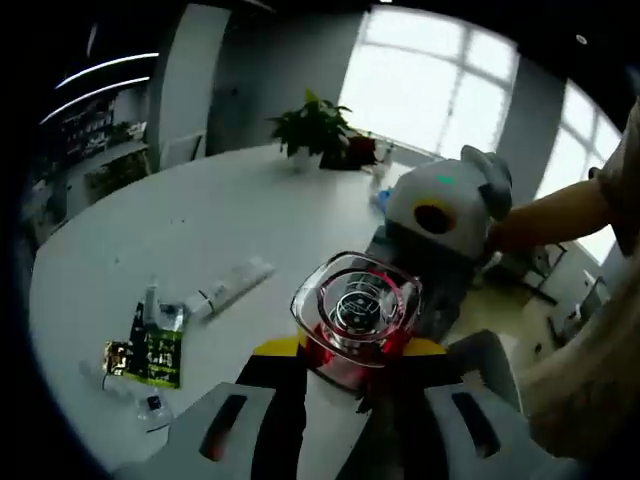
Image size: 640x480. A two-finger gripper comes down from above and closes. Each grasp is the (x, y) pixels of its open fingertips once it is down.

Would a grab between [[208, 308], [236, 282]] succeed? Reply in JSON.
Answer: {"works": false, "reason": "too_narrow"}

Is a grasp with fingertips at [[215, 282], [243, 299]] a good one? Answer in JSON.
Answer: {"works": true}

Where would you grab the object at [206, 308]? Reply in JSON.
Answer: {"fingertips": [[207, 284], [243, 305]]}

